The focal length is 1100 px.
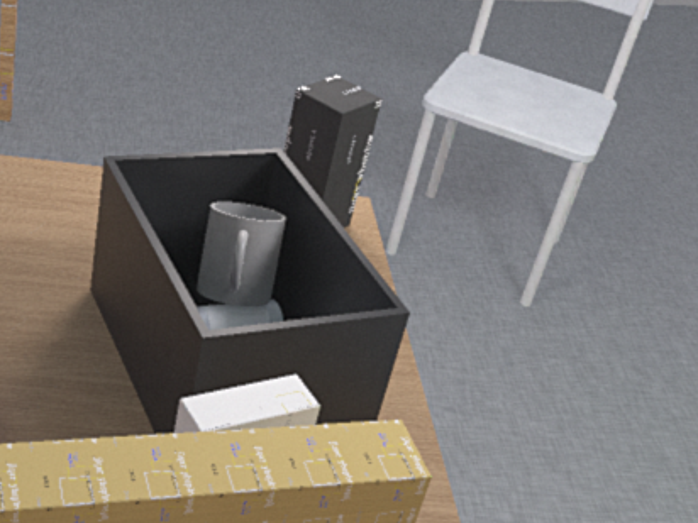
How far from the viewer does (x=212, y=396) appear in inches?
31.48

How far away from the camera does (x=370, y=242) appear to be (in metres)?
1.412

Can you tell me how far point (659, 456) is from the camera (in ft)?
8.294

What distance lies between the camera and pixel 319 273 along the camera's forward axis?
1132mm

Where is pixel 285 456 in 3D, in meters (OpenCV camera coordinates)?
(-0.042, 0.130, 0.734)

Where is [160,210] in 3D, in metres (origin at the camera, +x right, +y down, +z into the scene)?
(-0.203, -0.055, 1.174)

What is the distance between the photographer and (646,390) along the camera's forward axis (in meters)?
2.728

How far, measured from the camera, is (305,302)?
45.89 inches

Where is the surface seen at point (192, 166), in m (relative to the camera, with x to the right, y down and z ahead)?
(-0.166, -0.101, 1.159)

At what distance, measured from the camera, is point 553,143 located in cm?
269.1

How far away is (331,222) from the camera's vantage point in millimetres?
1100

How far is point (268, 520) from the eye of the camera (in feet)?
2.372
